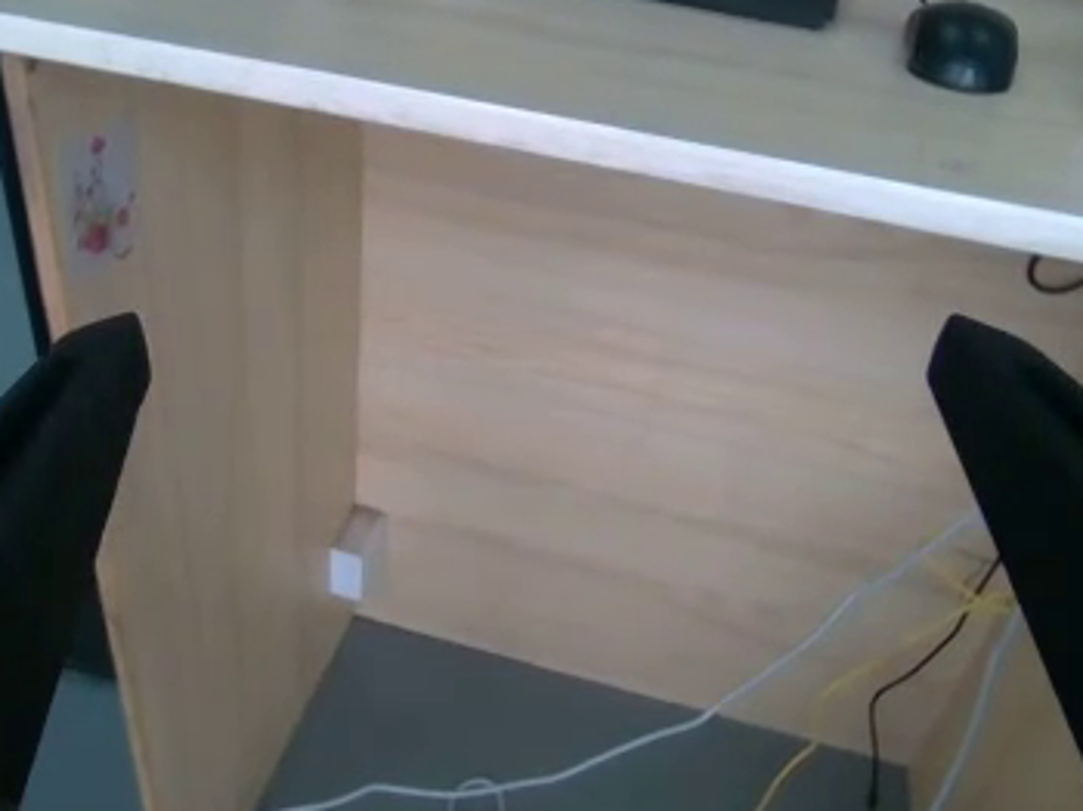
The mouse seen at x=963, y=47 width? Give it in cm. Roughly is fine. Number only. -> 5
